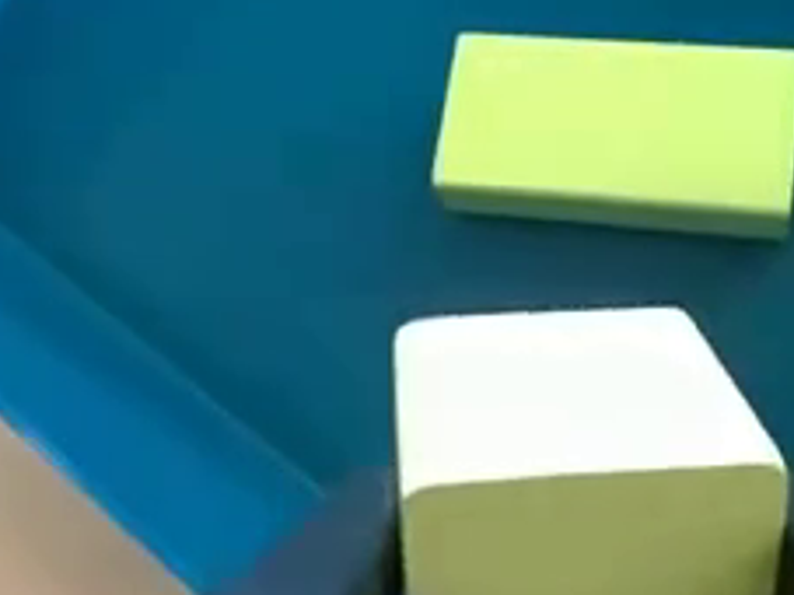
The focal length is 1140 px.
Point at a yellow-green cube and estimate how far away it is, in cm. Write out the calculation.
Location: (582, 540)
Edges: (404, 552), (781, 535)
Apparent size = sqrt((781 - 404)^2 + (552 - 535)^2) = 377 px
Actual size ≈ 3.0 cm
Distance = focal length * actual size / apparent size = 1140 * 3.0 / 377 = 9.1 cm
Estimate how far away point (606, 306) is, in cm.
20.3
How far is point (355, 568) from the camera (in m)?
0.082
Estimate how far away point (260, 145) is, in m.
0.226
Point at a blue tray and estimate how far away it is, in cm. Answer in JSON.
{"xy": [201, 138], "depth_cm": 23.0}
